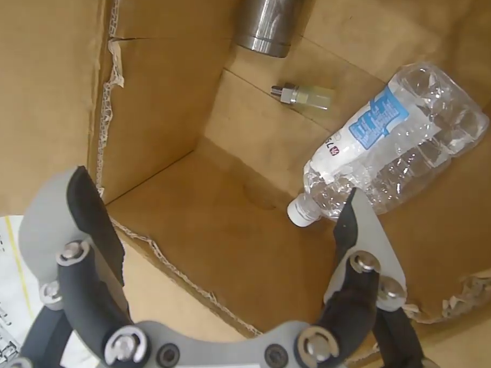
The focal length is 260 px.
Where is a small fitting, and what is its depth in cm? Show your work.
Pixel: (302, 95)
Opposite edges: (270, 91), (331, 100)
Span in the image = sqrt((331 - 270)**2 + (100 - 91)**2) = 62 px
Actual span ~ 6.0 cm
Depth = focal length * actual span / span in the image = 260 * 6.0 / 62 = 25.2 cm
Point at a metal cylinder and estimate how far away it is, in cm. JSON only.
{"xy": [273, 0], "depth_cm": 19.2}
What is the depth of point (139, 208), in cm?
24.7
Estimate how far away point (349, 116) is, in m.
0.246
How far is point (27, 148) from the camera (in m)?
0.150
